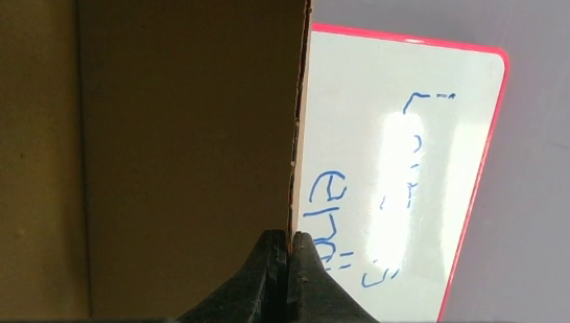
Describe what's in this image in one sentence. Dark gripper fingers are at the edge of a brown cardboard panel that partly covers a red-rimmed whiteboard with blue handwriting, on a grey surface.
In this image, is the spot at [396, 190] over 11 inches away from the camera? Return a boolean. true
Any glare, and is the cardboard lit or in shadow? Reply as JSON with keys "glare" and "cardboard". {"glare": true, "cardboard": "in shadow"}
Find the depth of the spot at [266, 276]. In inches, please. 3.9 inches
Estimate how far from the lens the point at [175, 85] is. In inches, please. 6.9 inches
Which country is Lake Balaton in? Lake Balaton is in Hungary.
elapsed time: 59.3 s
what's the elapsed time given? The elapsed time is 59.3 s.
